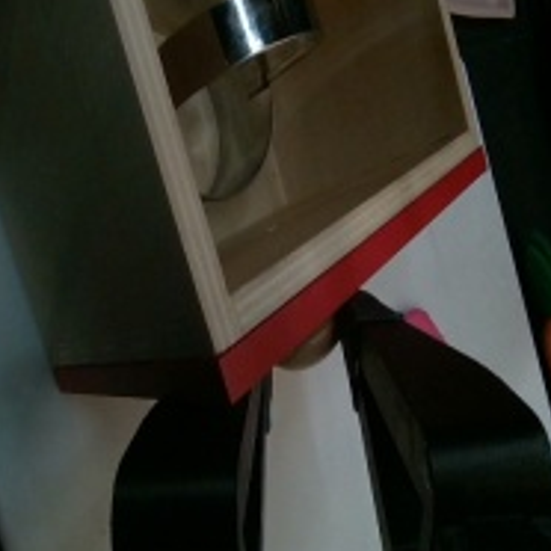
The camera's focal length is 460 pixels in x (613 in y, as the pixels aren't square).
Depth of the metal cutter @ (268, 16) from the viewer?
0.101 m.
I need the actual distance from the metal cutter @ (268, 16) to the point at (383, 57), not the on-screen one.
0.054 m.
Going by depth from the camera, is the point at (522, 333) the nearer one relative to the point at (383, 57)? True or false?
False.
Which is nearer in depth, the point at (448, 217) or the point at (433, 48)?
The point at (433, 48).
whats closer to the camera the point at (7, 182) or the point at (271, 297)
The point at (271, 297).
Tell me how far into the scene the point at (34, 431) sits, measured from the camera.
0.138 m.
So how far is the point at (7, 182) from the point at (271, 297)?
0.089 m.
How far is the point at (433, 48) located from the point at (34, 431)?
0.143 m.
